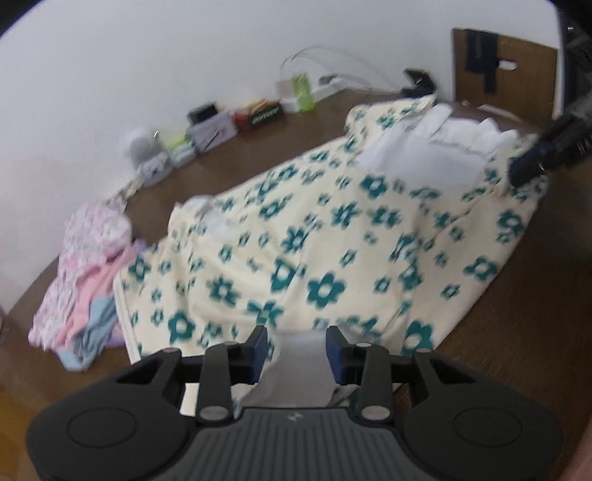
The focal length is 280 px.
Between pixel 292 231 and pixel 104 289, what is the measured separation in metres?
0.21

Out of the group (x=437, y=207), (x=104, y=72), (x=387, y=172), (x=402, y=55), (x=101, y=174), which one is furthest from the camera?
(x=402, y=55)

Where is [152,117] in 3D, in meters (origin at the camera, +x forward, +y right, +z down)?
(0.517, -0.339, -0.359)

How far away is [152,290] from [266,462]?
243mm

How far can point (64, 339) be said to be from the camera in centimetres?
23.2

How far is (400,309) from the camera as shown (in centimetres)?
18.1

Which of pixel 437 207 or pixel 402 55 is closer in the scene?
pixel 437 207

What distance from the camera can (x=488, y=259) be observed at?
0.612 feet

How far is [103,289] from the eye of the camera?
0.793 ft

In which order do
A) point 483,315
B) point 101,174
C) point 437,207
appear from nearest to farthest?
point 483,315, point 437,207, point 101,174

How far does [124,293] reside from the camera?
0.790 feet

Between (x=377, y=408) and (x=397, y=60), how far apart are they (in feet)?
3.69

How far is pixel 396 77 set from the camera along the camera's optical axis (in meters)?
0.80

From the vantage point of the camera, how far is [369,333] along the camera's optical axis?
17.5 cm

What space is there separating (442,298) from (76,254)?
45.3 centimetres

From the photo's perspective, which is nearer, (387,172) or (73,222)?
(387,172)

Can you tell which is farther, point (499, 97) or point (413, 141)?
point (499, 97)

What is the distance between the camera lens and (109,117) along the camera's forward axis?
1.491 feet

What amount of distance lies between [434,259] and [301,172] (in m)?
0.21

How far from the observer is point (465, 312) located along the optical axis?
166 mm

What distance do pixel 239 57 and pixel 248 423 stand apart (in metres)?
0.76

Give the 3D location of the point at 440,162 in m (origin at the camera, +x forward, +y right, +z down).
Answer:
(0.286, 0.174, -0.131)

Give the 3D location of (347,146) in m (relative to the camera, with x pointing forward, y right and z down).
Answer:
(0.354, 0.070, -0.172)
